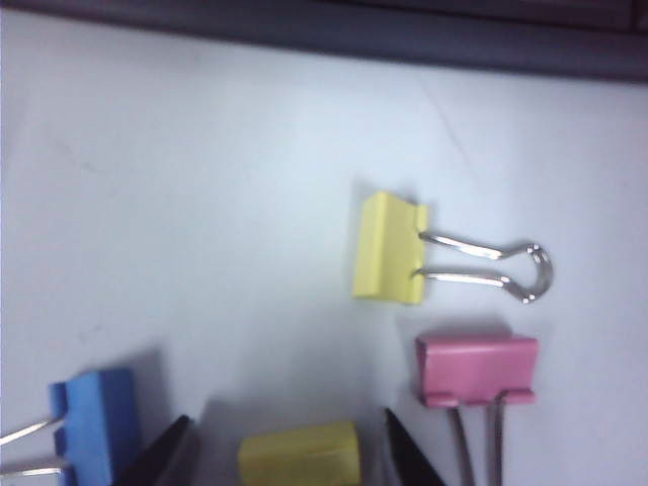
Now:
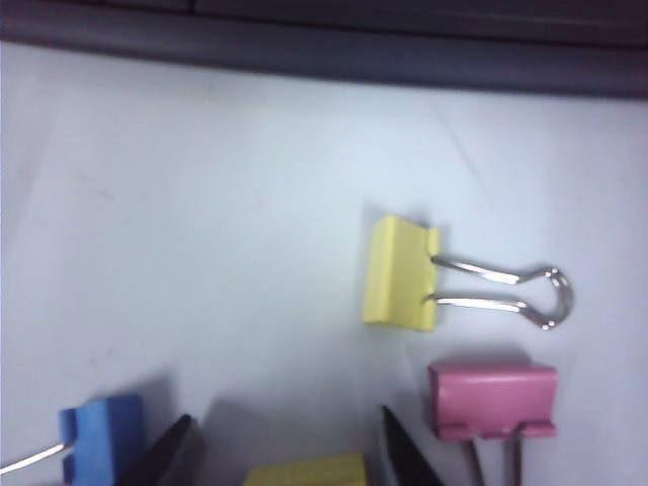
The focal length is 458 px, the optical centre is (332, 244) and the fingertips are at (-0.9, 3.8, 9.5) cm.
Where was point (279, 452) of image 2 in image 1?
[272, 422]
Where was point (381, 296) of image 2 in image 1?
[372, 271]
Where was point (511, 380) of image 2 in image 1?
[494, 350]
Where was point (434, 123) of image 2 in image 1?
[422, 100]
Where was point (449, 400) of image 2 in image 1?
[435, 370]
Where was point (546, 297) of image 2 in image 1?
[527, 272]
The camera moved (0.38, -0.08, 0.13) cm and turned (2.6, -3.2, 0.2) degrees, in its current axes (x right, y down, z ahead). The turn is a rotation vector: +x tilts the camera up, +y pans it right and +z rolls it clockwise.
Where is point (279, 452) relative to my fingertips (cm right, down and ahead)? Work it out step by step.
Same point in image 1: (272, 422)
Lens distortion: small
With the camera's turn undone = (272, 422) rotated by (-2.6, 3.2, -0.2) degrees = (298, 445)
Disparity in x = 298 - 279 = 19 px
Pixels from centre = 298 - 332 = -34 px
Depth = (focal length * move right - pixels from centre * move ahead) / disparity = (458 * 0.38 - (-34) * 0.13) / 19 = (174.04 - (-4.42)) / 19 = 178.46 / 19 = 9.4 cm
Right of the camera = (x - centre x) * depth / focal length = (279 - 332) * 9.4 / 458 = -1.1 cm
Down from the camera = (y - centre y) * depth / focal length = (452 - 244) * 9.4 / 458 = 4.3 cm
Offset = (right, down, depth) - fingertips = (-1.1, 4.3, 9.4) - (-0.9, 3.8, 9.5) = (-0.2, 0.5, -0.1) cm
Between the fingers? yes
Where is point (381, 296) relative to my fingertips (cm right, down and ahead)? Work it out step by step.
Same point in image 1: (372, 271)
Lens distortion: small
With the camera's turn undone = (372, 271) rotated by (-2.6, 3.2, -0.2) degrees = (398, 292)
Disparity in x = 398 - 381 = 17 px
Pixels from centre = 398 - 332 = 66 px
Depth = (focal length * move right - pixels from centre * move ahead) / disparity = (458 * 0.38 - 66 * 0.13) / 17 = (174.04 - 8.58) / 17 = 165.46 / 17 = 9.7 cm
Right of the camera = (x - centre x) * depth / focal length = (381 - 332) * 9.7 / 458 = 1.0 cm
Down from the camera = (y - centre y) * depth / focal length = (296 - 244) * 9.7 / 458 = 1.1 cm
Offset = (right, down, depth) - fingertips = (1.0, 1.1, 9.7) - (-0.9, 3.8, 9.5) = (1.9, -2.7, 0.2) cm
Between the fingers? no
